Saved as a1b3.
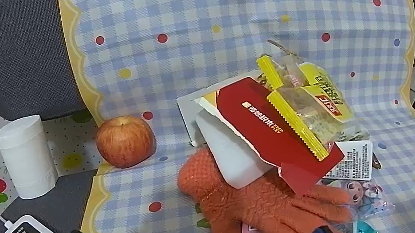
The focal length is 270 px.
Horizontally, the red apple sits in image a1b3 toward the left.
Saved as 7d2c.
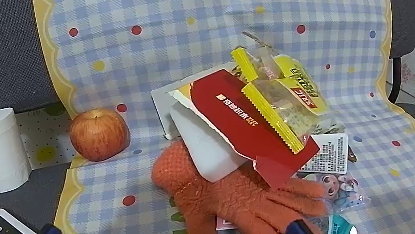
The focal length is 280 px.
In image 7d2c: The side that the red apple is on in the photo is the left.
